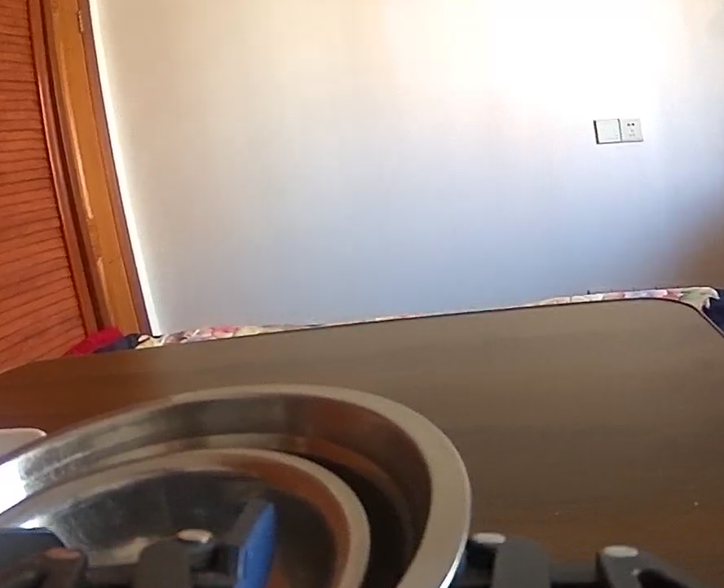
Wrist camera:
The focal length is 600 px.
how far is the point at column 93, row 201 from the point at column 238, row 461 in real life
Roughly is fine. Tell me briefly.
Looks like 2.3m.
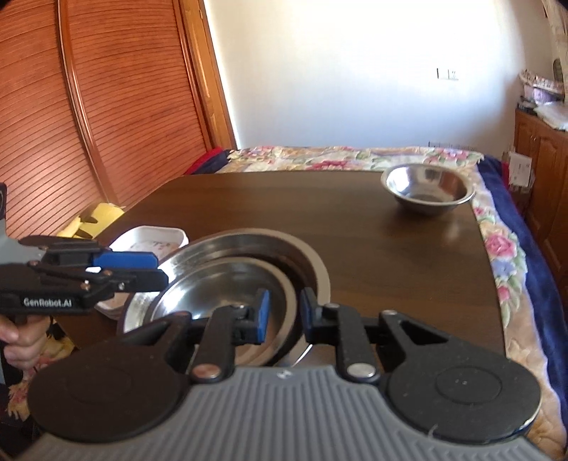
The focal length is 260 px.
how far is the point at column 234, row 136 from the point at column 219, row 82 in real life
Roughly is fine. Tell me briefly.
Looks like 0.6m.
